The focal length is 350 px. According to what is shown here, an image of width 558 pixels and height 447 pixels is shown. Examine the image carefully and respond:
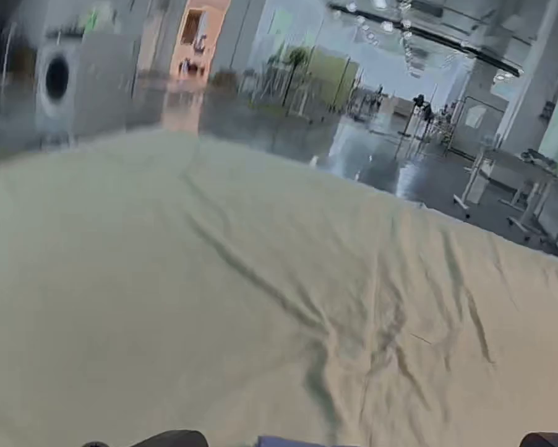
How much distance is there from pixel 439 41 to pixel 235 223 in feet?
24.514

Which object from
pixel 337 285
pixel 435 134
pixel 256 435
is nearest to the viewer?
pixel 256 435

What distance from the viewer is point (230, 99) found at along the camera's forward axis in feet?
18.994

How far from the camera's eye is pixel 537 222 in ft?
11.542

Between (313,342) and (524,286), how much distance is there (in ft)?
2.048

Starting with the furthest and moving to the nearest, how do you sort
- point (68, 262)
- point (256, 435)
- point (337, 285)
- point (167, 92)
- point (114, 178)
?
point (167, 92), point (114, 178), point (337, 285), point (68, 262), point (256, 435)

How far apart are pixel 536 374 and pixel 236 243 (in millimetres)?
548

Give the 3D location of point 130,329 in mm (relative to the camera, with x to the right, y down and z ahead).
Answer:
(-175, 113, 375)

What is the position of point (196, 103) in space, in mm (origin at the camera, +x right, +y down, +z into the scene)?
(-1266, -1763, 5055)

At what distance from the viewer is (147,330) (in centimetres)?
38.1

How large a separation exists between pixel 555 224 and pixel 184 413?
4.309m

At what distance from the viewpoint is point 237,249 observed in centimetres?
58.3

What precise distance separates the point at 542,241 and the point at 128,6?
820.2cm

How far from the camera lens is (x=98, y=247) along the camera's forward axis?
509 millimetres

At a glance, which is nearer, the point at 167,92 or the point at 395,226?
the point at 395,226

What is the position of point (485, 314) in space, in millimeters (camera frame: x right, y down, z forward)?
(375, 163, 553)

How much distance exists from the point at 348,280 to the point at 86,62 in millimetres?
2368

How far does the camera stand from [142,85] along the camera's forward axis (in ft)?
19.526

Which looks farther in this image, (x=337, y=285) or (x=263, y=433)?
(x=337, y=285)

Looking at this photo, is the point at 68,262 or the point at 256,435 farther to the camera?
the point at 68,262

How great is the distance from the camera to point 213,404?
12.11 inches

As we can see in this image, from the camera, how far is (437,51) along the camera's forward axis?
20.737ft

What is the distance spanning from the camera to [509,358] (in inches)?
17.44
